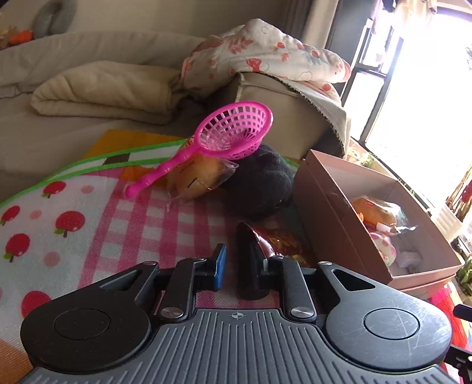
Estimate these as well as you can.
Is it the black cloth at (x=260, y=183) or the folded blanket at (x=103, y=89) that's farther from the camera?
=> The folded blanket.
Give me the longest visible dimension of the wrapped bun at (x=198, y=180).
=> Approximately 0.065 meters.
Judging by the image, how wide do you think the wrapped bun at (x=198, y=180) is?
=> Approximately 0.037 meters.
Tell me: the pink toy strainer at (x=236, y=130) or the red snack packet at (x=280, y=242), which is nearer the camera?
=> The red snack packet.
Which object, the floral quilt at (x=265, y=53) or the wrapped bun at (x=198, y=180), has more distance to the camera?
=> The floral quilt.
